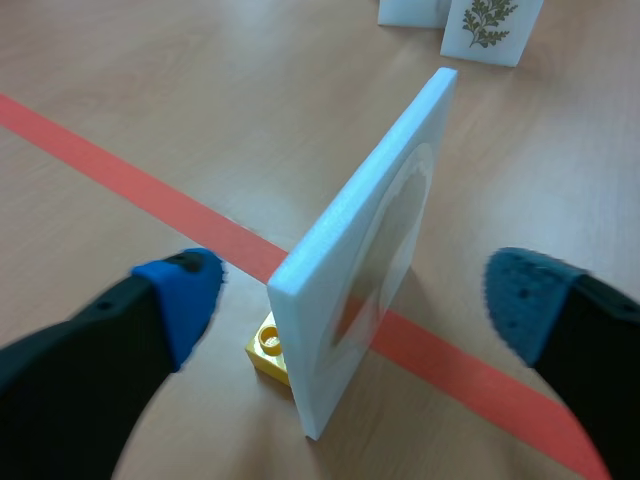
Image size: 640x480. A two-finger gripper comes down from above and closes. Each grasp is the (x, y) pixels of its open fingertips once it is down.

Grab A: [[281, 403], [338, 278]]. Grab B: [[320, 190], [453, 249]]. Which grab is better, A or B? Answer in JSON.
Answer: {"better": "B", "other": "finger_hits_object"}

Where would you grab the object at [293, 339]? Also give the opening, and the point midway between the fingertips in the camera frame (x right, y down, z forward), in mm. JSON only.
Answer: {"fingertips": [[317, 211], [442, 242]], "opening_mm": 36, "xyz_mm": [15, -6, 110]}

